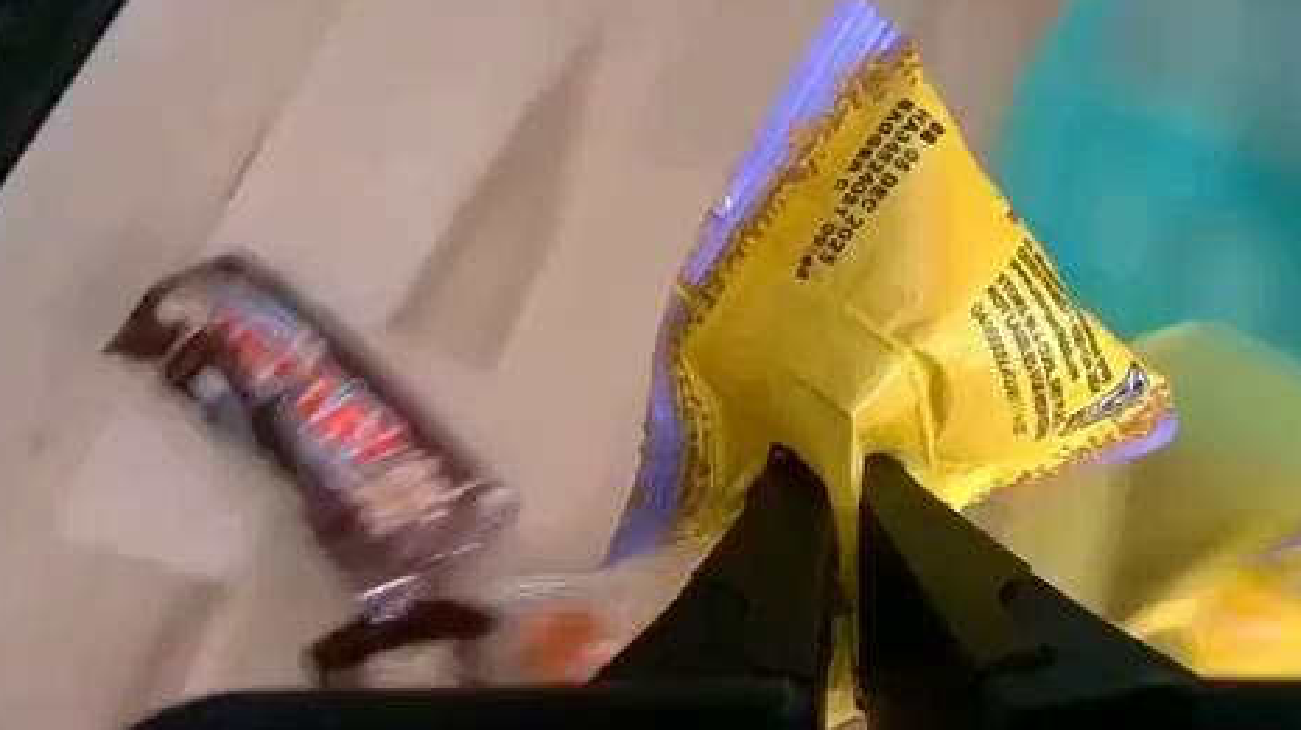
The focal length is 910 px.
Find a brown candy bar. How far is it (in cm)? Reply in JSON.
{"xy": [404, 504], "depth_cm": 20.8}
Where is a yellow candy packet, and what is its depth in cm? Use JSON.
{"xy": [877, 331], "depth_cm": 9.9}
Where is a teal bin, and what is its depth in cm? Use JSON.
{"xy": [1294, 172], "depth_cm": 32.9}
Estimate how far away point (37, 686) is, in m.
0.20
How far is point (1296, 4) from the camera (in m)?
0.36
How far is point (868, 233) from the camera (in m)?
0.10
